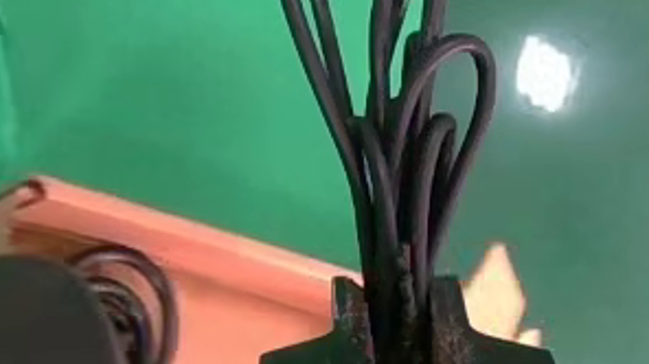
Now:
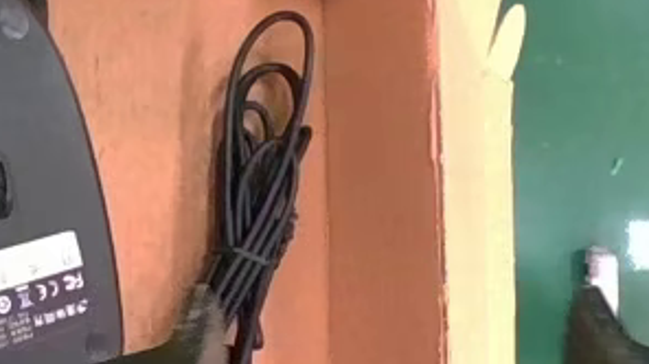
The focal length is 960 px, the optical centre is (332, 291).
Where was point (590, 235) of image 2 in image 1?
out of view
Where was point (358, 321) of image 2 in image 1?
out of view
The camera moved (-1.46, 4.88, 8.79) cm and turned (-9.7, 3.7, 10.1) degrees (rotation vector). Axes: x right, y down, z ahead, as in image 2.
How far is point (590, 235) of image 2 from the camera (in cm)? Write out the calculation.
In image 1: out of view, so can't triangulate
Depth ≈ 158.3 cm
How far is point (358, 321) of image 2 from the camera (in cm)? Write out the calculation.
In image 1: out of view, so can't triangulate
Depth ≈ 32.6 cm
